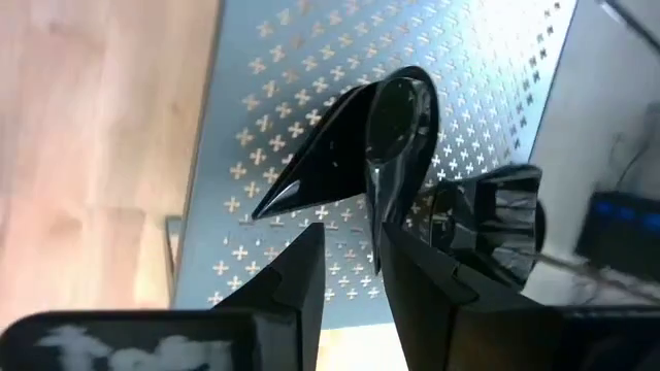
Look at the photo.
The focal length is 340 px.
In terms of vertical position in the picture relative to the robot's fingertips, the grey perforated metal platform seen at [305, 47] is further up.
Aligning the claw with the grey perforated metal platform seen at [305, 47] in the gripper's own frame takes 0.021 meters left and 0.061 meters up.
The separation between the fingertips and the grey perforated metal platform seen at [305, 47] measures 0.096 meters.
